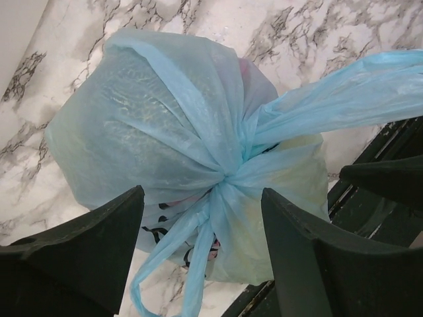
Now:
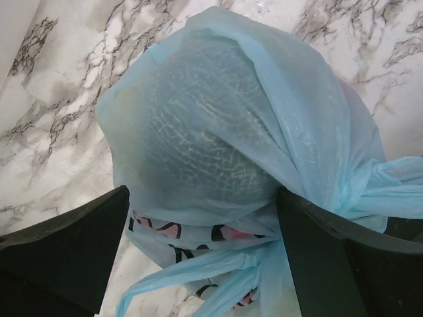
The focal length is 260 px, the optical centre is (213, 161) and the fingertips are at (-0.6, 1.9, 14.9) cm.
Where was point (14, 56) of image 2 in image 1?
[6, 85]
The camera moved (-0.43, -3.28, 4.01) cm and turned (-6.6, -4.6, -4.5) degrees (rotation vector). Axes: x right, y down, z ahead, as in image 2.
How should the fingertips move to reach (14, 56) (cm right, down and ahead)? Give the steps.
Match in image 1: (6, 85)
Lens distortion: small
Without the rotation = (6, 85) rotated by (6.6, 4.6, 4.5) degrees = (38, 41)
Parallax in x = 38 - 14 = 24 px
Pixels from centre = 38 - 213 = -175 px
Depth = (focal length * move right - pixels from centre * move ahead) / parallax = (260 * (-0.43) - (-175) * 4.01) / 24 = (-111.8 - (-701.75)) / 24 = 589.95 / 24 = 24.6 cm
Right of the camera: about -19.1 cm
Down from the camera: about -10.1 cm
Offset = (right, down, depth) - fingertips = (-19.1, -10.1, 24.6) - (-0.6, 1.9, 14.9) = (-18.5, -12.0, 9.7) cm
If I closed now, would that point be between the fingertips? no
